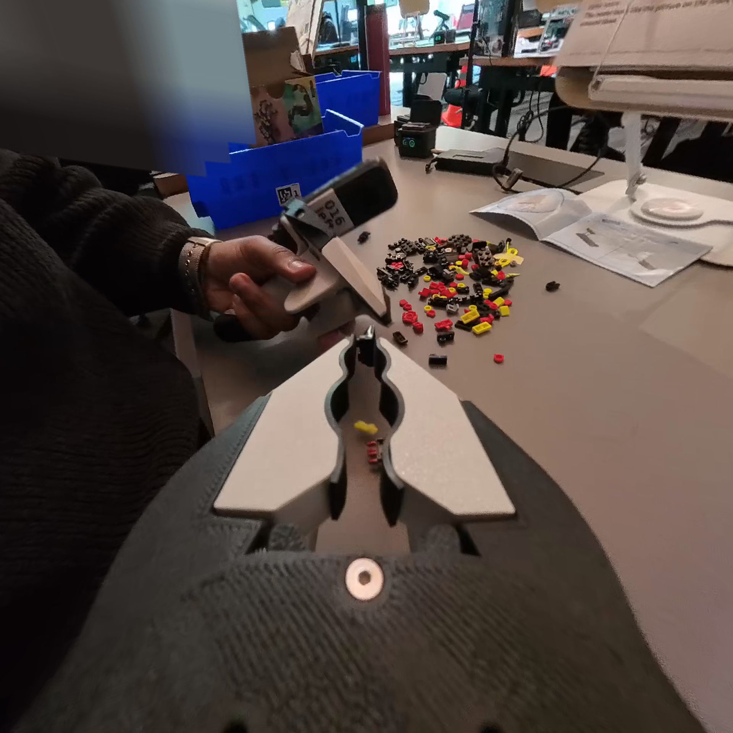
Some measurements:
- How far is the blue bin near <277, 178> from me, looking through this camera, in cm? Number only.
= 49.5
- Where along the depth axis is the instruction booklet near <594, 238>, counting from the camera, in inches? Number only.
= 15.0
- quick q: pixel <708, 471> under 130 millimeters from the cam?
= no
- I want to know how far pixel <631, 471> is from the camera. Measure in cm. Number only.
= 19.7
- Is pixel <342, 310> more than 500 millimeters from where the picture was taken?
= no
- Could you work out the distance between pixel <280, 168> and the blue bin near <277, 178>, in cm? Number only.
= 1.6
